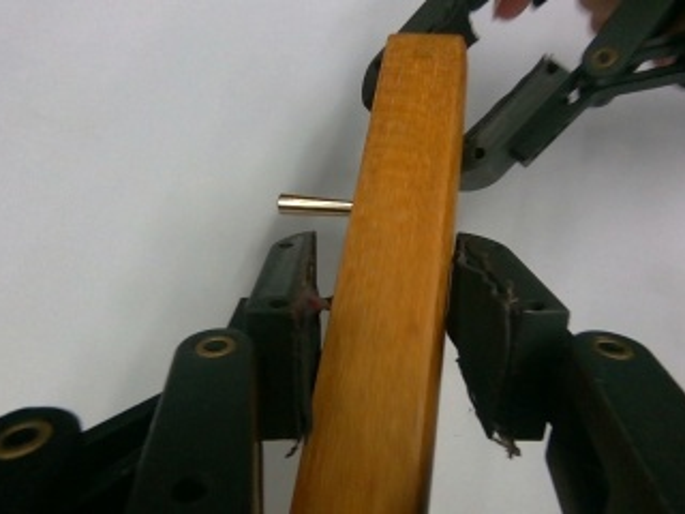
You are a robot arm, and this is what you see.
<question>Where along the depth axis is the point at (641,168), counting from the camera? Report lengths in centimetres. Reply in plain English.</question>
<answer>The z-distance from the camera to the point at (641,168) is 24.9 centimetres.</answer>
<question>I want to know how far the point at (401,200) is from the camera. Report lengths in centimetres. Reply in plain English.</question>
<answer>The distance between the lens and the point at (401,200) is 8.7 centimetres.</answer>
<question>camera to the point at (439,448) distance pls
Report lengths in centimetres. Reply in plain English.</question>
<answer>Looking through the camera, the point at (439,448) is about 18.7 centimetres away.</answer>
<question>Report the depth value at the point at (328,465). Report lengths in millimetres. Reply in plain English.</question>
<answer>From where the picture was taken, the point at (328,465) is about 69 millimetres away.</answer>
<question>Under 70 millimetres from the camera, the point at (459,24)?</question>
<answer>no</answer>
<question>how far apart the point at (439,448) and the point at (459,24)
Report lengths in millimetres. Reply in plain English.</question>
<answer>The point at (459,24) lies at a distance from the point at (439,448) of about 157 millimetres.</answer>
